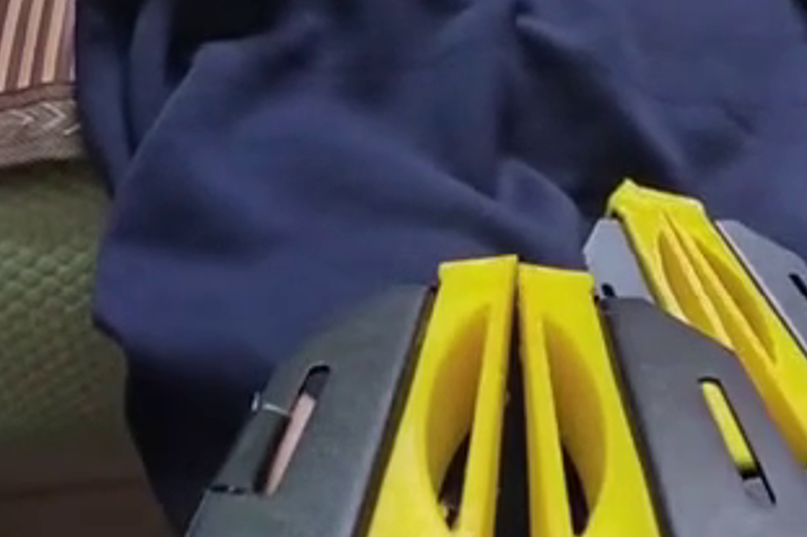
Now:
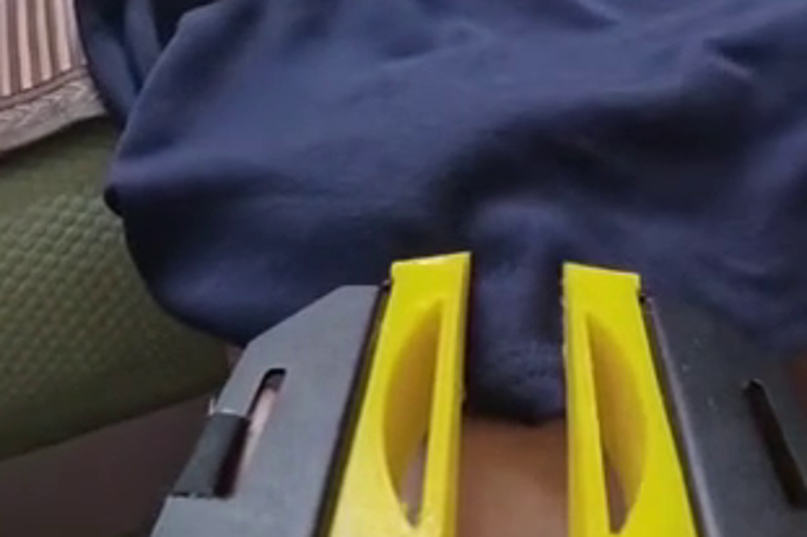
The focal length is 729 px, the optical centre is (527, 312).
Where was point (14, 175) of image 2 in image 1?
out of view
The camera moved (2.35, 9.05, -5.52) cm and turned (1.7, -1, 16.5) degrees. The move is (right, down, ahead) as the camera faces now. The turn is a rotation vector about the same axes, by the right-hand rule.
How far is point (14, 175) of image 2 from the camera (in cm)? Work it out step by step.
Match in image 1: out of view, so can't triangulate
Estimated depth ≈ 28.7 cm
